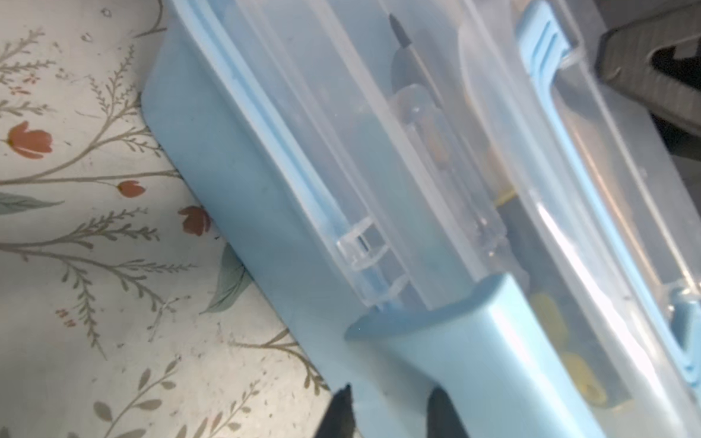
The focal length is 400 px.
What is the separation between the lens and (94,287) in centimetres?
14.1

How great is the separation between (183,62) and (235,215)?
53 mm

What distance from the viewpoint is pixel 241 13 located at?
106mm

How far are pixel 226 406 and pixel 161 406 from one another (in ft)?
0.072

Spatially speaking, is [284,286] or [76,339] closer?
[76,339]

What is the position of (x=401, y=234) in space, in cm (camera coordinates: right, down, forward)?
(1.4, 0.4, 10.9)

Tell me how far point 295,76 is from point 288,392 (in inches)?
4.77

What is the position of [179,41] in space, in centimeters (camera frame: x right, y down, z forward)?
(-5.0, -5.0, 12.1)

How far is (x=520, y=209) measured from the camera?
92 mm

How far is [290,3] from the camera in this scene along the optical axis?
0.324 feet

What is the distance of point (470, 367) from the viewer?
83 mm

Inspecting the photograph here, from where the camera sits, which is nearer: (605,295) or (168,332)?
(605,295)

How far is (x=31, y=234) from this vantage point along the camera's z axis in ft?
0.443

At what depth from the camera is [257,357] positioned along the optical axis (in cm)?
16.8

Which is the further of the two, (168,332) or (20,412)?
(168,332)

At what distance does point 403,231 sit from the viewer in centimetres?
10.9

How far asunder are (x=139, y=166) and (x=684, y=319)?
0.202 metres
